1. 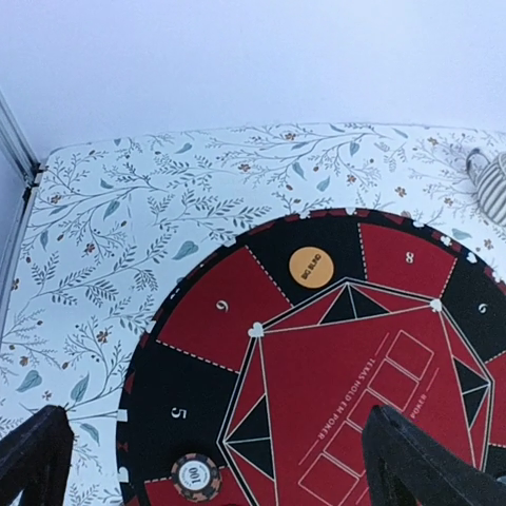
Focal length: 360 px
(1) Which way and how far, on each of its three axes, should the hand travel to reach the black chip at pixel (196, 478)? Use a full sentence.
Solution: Seen from the gripper's frame, the fingertips reach the black chip at pixel (196, 478) by moving 1.7 cm left, 19.8 cm down and 8.9 cm forward.
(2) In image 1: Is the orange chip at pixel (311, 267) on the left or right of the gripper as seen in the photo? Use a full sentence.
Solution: With respect to the fingers, the orange chip at pixel (311, 267) is located on the right.
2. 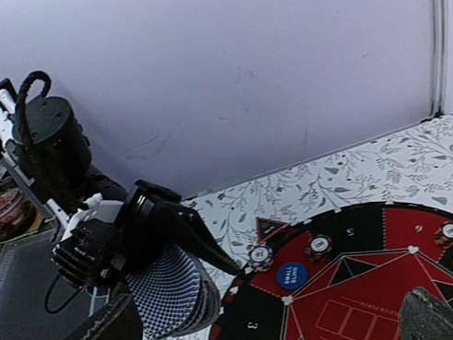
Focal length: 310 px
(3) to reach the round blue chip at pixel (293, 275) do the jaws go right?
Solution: Yes.
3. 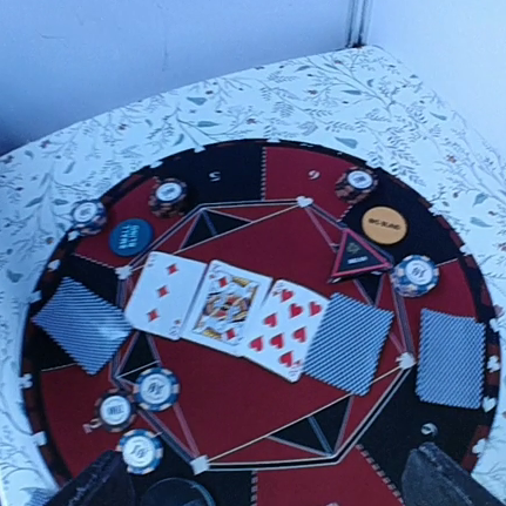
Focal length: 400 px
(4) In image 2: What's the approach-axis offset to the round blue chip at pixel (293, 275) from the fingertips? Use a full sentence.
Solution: Looking down the gripper's axis, the fingertips are behind the round blue chip at pixel (293, 275) by 26.9 cm.
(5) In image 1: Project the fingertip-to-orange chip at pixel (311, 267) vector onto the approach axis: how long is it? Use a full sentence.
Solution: Depth-wise, along the approach, the orange chip at pixel (311, 267) lies in front of the fingers by 26.9 cm.
